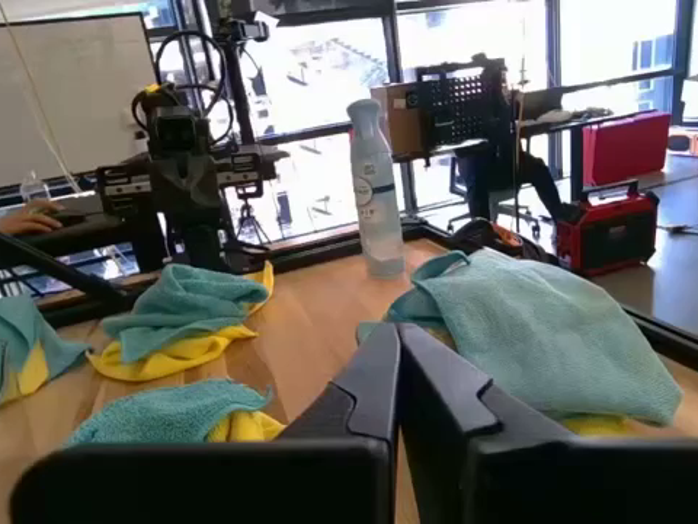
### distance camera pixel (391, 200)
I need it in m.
Maybe 0.64 m.

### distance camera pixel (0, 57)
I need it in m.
Maybe 2.30 m.

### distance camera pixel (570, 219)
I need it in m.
Maybe 2.70 m.

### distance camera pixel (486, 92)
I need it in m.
Maybe 2.55 m.

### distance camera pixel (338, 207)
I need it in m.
Maybe 3.88 m.

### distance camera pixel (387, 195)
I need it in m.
Maybe 0.63 m.

